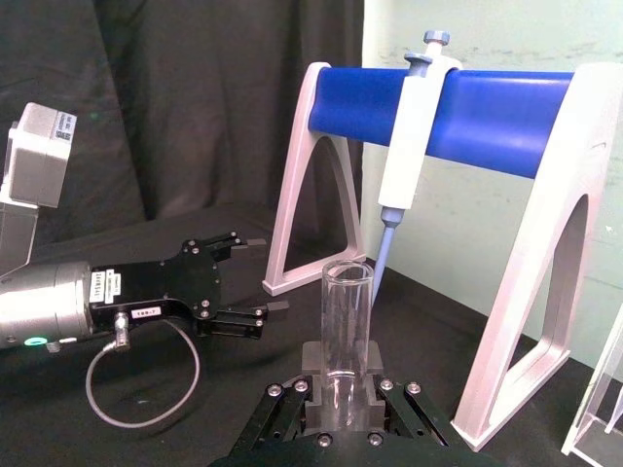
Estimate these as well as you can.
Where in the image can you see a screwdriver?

This photo doesn't show any screwdriver.

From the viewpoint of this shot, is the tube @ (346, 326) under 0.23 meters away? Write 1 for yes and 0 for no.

1

